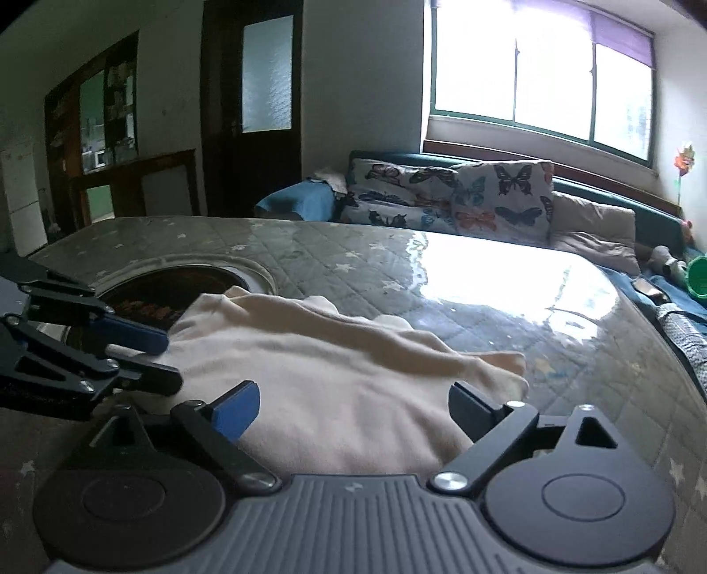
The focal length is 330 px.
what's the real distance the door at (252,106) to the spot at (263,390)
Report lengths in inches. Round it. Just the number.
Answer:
110
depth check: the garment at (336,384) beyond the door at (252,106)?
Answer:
no
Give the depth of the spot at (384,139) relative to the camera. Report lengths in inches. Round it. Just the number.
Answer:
72
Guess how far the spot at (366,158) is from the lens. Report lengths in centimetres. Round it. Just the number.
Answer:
183
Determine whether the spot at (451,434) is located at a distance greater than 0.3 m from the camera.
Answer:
no
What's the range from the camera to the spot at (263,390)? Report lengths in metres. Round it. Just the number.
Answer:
0.19
